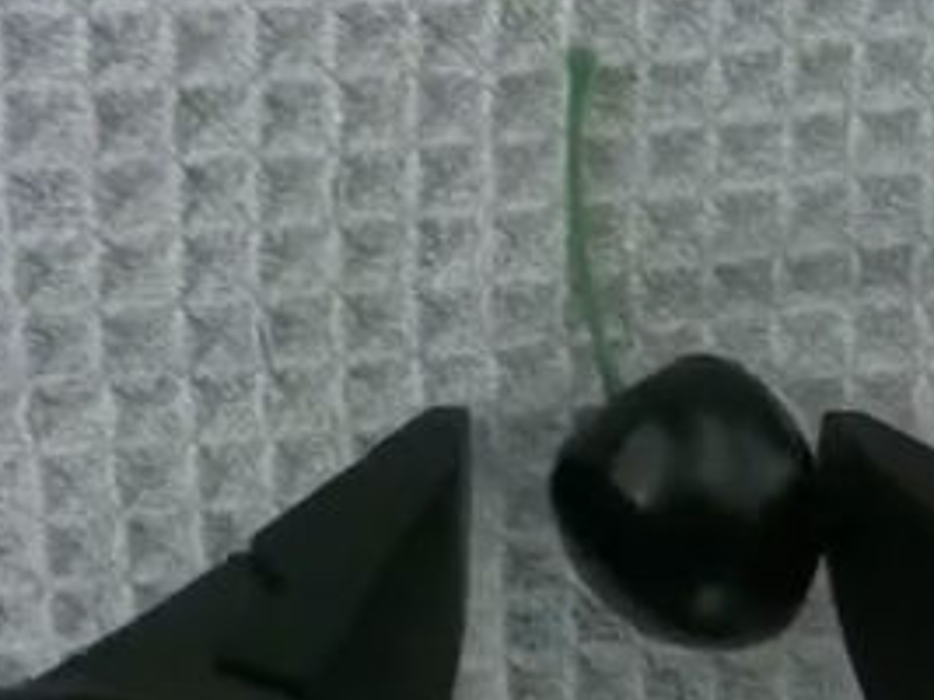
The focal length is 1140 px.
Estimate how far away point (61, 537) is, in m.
0.11
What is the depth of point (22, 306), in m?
0.11
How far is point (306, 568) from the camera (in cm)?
7.1
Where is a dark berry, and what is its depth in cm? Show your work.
Location: (690, 491)
Edge pixels: (627, 386), (763, 639)
Size in the image = sqrt((763 - 627)^2 + (639 - 386)^2) = 287 px
Actual size: about 2.6 cm
Depth = focal length * actual size / size in the image = 1140 * 2.6 / 287 = 10.3 cm
